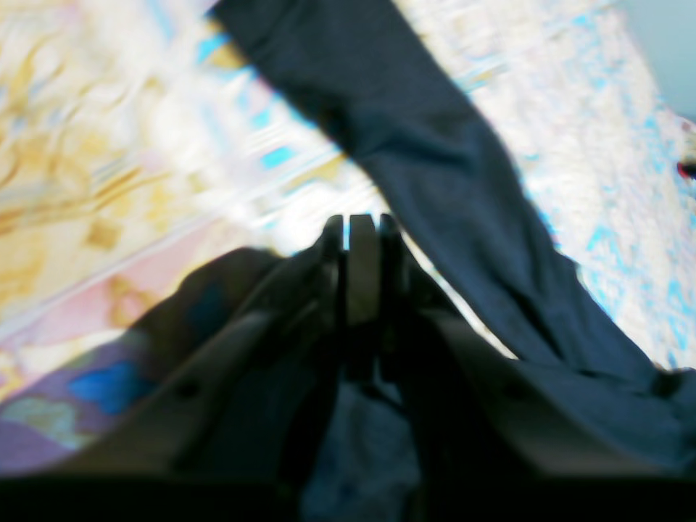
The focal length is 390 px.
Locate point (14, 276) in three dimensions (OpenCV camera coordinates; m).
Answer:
(-0.085, 0.004, 0.102)

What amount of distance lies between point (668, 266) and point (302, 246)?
0.551 m

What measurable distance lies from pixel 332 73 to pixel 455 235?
0.109 meters

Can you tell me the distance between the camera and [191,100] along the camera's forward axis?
0.138m

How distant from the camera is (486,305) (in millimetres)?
235

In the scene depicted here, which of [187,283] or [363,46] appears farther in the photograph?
[363,46]

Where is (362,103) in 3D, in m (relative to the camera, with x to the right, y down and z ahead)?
(0.007, -0.076, 0.191)

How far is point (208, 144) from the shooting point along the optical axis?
13.9 cm

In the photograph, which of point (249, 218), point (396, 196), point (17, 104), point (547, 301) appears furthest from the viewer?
point (547, 301)

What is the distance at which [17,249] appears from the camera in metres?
0.103

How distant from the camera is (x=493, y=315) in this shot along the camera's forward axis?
0.779 feet

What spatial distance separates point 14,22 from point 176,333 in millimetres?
97

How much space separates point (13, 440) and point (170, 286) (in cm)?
5.2

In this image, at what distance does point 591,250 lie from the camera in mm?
350

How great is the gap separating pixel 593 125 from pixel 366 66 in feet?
1.083

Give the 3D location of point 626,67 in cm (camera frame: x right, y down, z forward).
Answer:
(38.8, -27.1, 53.4)

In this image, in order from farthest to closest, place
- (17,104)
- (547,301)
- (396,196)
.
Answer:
(547,301), (396,196), (17,104)

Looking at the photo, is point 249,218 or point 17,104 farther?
point 249,218

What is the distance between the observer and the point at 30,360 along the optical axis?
0.101 m

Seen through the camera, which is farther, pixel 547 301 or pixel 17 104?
pixel 547 301

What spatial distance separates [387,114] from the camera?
200 millimetres

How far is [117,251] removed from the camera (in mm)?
117

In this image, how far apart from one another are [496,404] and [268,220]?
0.110m
